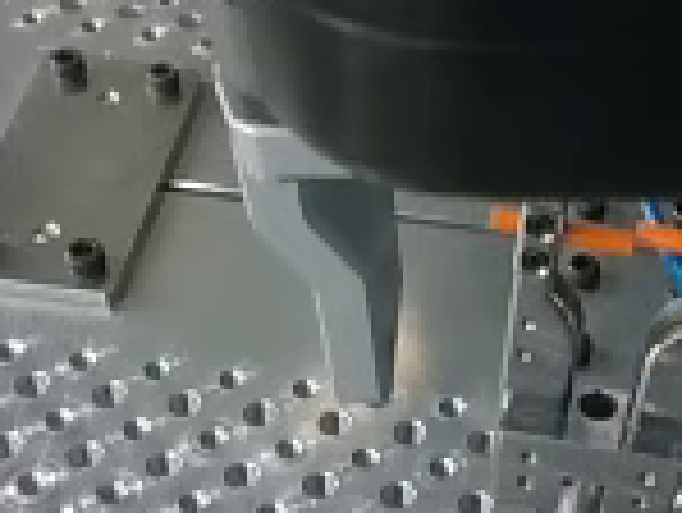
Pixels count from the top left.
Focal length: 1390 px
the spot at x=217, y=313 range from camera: 39.9 centimeters
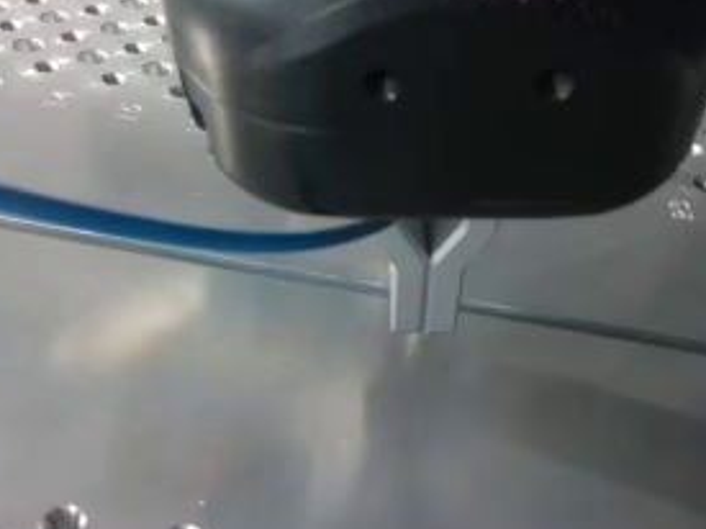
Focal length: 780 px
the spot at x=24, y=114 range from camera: 21.6 centimeters
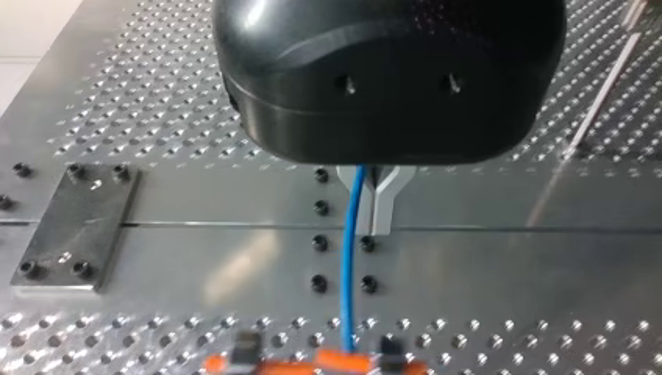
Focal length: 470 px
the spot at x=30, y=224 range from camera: 30.9 centimeters
